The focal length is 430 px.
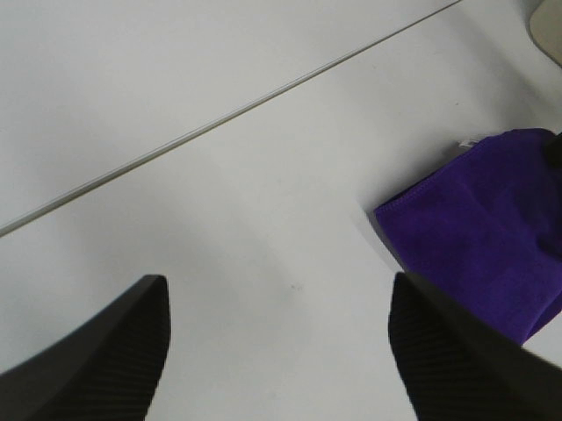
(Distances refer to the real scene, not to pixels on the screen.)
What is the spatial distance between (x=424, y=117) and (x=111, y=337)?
1.152 feet

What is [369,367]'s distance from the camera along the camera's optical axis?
0.284 metres

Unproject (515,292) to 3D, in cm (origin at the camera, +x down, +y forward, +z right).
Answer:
(7.3, 31.6, 17.1)

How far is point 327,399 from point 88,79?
0.273 meters

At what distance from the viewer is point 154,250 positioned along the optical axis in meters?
0.280

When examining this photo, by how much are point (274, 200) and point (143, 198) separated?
0.091 meters

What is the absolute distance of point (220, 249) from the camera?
291mm

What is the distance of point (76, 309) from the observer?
0.838 ft

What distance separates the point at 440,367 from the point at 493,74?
0.407 meters

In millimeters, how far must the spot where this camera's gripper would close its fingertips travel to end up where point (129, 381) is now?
43

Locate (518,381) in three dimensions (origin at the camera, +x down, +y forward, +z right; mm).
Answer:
(30, 70, 38)

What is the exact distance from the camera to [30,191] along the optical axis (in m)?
0.275

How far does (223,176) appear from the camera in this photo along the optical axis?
0.312 meters

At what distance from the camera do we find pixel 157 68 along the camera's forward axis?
13.16 inches

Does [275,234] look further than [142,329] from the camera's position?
Yes

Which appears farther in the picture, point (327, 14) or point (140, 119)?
point (327, 14)

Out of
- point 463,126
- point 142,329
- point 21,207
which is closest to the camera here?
point 142,329

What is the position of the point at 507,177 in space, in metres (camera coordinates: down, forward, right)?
(-0.011, 0.354, 0.185)

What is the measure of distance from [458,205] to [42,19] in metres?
0.341

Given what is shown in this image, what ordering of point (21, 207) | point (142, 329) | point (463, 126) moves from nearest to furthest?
1. point (142, 329)
2. point (21, 207)
3. point (463, 126)

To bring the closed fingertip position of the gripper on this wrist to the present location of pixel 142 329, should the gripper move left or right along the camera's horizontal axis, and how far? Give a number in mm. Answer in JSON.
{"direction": "left", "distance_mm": 31}

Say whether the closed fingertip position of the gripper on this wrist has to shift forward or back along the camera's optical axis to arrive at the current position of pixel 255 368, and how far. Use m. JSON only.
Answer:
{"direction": "forward", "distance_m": 0.146}

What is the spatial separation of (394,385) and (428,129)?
0.693 feet

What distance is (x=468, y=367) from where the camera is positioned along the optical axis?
3.10 inches

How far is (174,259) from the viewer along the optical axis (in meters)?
0.281

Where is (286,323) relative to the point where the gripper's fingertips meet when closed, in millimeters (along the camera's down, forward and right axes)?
(54, 161, 5)

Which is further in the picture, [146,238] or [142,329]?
[146,238]
